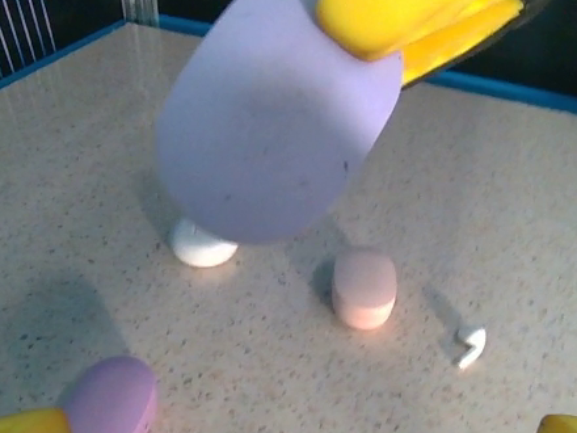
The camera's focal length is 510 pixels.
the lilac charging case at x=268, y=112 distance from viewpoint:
10 cm
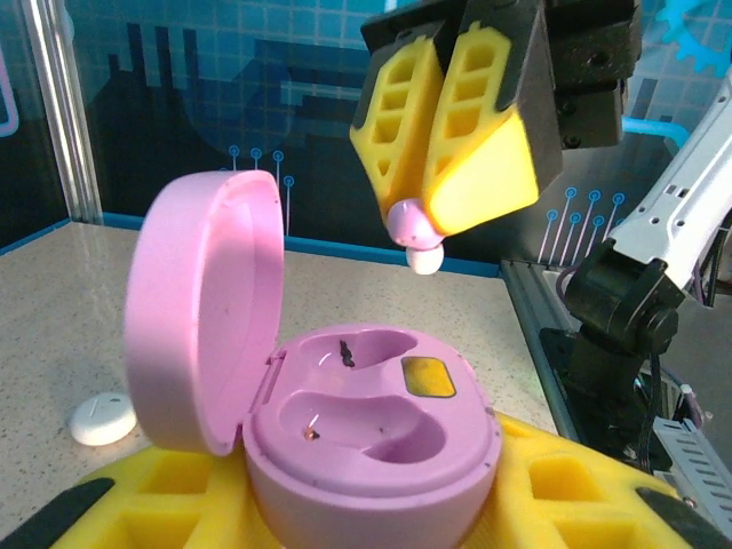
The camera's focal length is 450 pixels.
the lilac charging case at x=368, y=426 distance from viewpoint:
7 cm
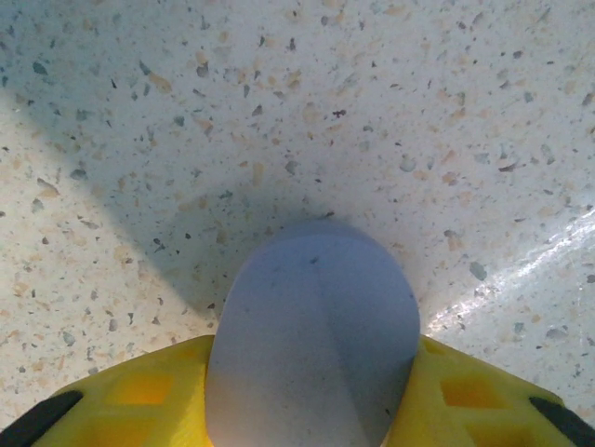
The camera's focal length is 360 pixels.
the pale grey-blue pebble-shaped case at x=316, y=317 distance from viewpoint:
7 cm
